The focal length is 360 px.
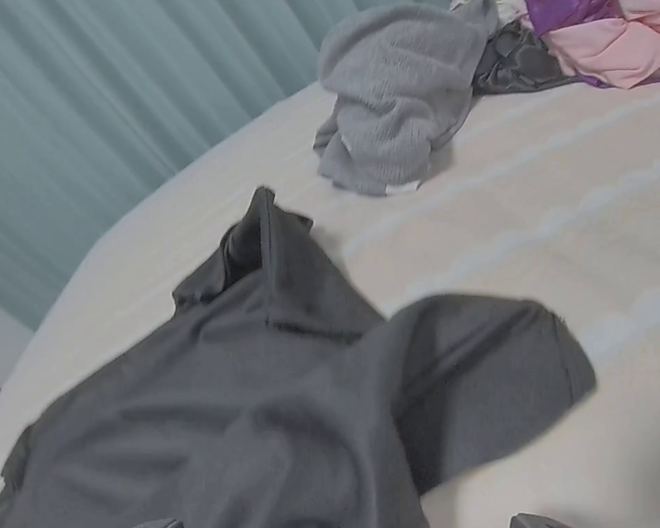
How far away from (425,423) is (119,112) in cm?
169.6

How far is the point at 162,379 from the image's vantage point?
260 mm

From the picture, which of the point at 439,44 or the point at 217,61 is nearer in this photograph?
the point at 439,44

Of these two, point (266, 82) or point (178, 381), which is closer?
point (178, 381)

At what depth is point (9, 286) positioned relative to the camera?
177.8cm

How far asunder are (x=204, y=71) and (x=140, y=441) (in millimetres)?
1458

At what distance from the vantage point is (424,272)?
0.657ft

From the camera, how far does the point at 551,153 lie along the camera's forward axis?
22.7 centimetres

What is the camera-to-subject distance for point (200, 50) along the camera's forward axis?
50.26 inches

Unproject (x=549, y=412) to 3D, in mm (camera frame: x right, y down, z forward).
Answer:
(79, 50, 107)

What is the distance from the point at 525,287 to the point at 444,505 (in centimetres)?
10.6

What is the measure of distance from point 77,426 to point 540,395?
38.8 cm

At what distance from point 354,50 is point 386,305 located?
262 millimetres

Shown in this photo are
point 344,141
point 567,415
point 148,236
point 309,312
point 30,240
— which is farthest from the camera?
point 30,240

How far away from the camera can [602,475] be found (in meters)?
0.09

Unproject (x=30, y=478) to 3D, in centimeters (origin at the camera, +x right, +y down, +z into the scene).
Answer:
(-34.0, 21.6, 27.9)

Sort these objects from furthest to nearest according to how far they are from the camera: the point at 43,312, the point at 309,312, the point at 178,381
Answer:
1. the point at 43,312
2. the point at 178,381
3. the point at 309,312

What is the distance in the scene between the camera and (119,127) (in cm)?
139.8

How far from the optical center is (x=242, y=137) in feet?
3.19

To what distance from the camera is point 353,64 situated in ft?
1.03

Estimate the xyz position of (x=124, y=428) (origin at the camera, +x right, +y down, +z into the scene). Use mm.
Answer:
(-165, 123, 239)

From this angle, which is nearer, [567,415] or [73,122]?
[567,415]

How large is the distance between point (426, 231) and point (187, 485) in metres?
0.21
